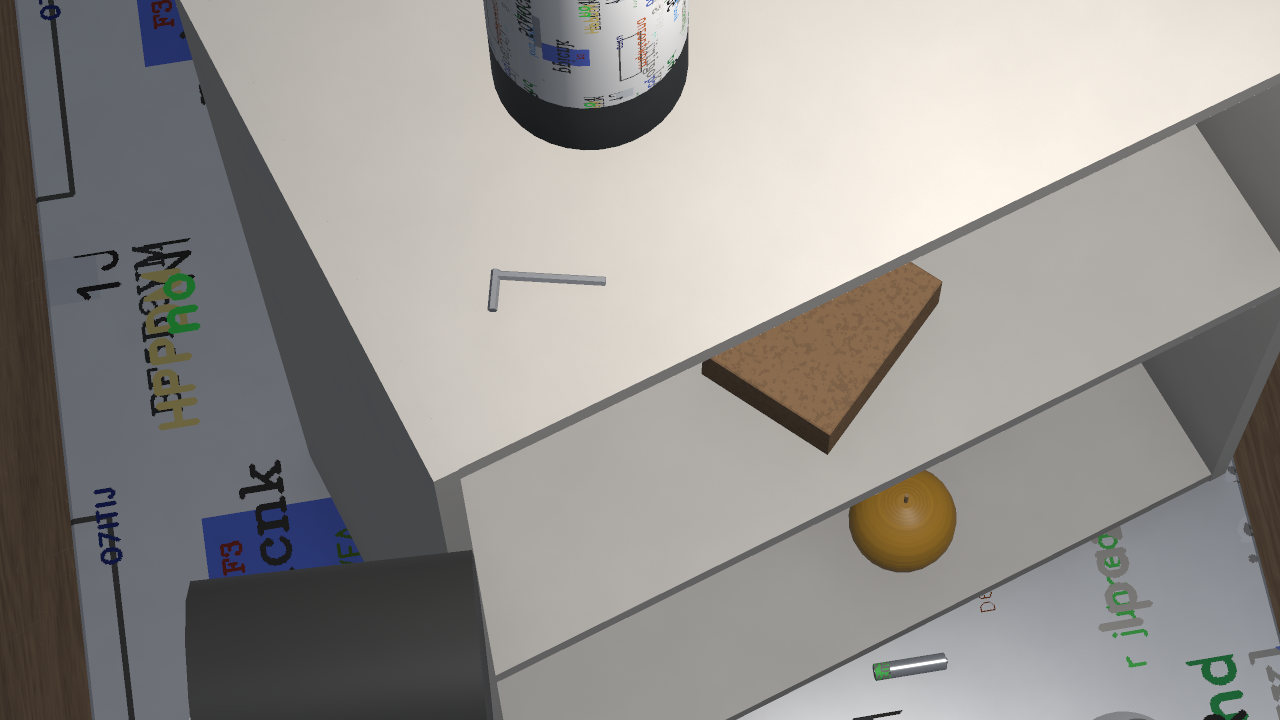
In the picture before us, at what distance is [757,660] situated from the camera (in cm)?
191.5

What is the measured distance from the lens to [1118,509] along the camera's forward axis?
1.951 metres

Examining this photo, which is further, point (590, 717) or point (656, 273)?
point (590, 717)

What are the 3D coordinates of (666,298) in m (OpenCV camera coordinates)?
(0.011, -0.027, 1.367)

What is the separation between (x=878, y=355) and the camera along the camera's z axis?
1.642 meters

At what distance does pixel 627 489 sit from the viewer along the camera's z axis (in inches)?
64.81

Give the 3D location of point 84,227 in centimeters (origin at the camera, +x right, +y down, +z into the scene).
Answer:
(-35.9, -8.6, 204.6)

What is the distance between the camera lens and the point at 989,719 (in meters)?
1.912

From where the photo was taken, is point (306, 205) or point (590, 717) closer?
point (306, 205)

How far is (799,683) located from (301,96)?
643 millimetres

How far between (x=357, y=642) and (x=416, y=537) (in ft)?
1.062

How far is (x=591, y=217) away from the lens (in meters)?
1.383

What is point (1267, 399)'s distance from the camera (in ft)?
9.416

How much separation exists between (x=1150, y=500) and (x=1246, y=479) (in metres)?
0.917

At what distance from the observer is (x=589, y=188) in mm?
1388

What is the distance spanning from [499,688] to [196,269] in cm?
34.8

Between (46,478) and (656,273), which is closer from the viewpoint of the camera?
(656,273)
